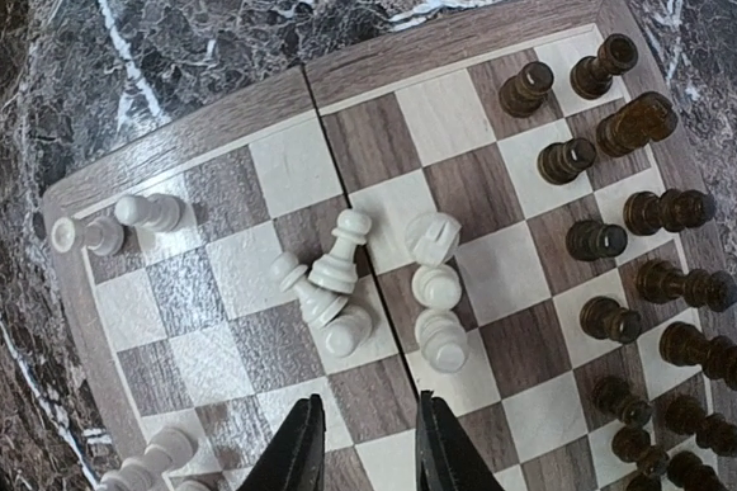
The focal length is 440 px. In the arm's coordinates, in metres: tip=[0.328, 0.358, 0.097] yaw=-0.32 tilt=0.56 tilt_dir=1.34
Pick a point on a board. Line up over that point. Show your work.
Board: pixel (471, 26)
Where the gripper would land: (379, 357)
Gap right in the image ≈ 0.036 m
Gap up in the image ≈ 0.126 m
Image right, in the arm's axes = (cos(yaw), sin(yaw)) = (cos(-0.32), sin(-0.32)) = (0.949, -0.315)
Image up, in the arm's axes = (-sin(yaw), cos(yaw)) = (0.315, 0.949)
Move = gap right · image right + gap up · image up = 0.036 · (0.949, -0.315) + 0.126 · (0.315, 0.949) = (0.074, 0.108) m
Target = tip + move = (0.328, 0.358) + (0.074, 0.108) = (0.402, 0.466) m
Distance to move = √(0.074² + 0.108²) = 0.131 m
Lined up before moving (within 0.02 m)? 0.131 ≥ 0.02, so no
